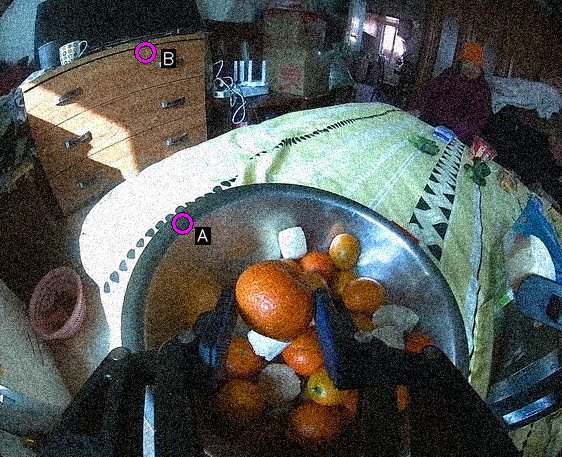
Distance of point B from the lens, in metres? 0.586 m
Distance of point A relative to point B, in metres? 0.887 m
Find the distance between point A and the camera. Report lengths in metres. 0.180 m
